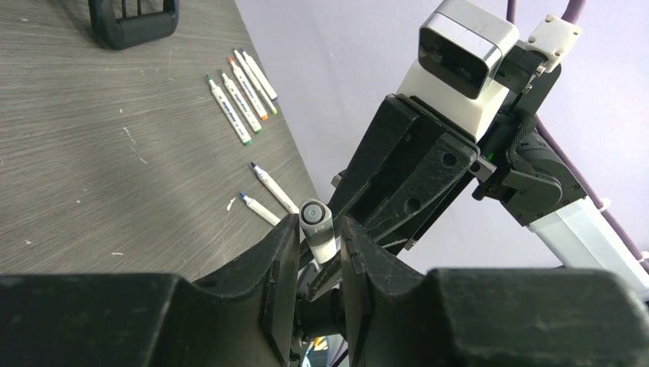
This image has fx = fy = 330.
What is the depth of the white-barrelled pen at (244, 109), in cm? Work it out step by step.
True size ≈ 11.1 cm
Endpoints: (220, 69), (259, 132)
Apparent size = √((259 − 220)² + (132 − 69)²) = 74 px
Depth = focal length × true size / apparent size = 330 × 11.1 / 74 = 49.5 cm
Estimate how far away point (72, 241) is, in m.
0.24
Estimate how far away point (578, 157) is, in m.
0.59
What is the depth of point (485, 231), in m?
0.69
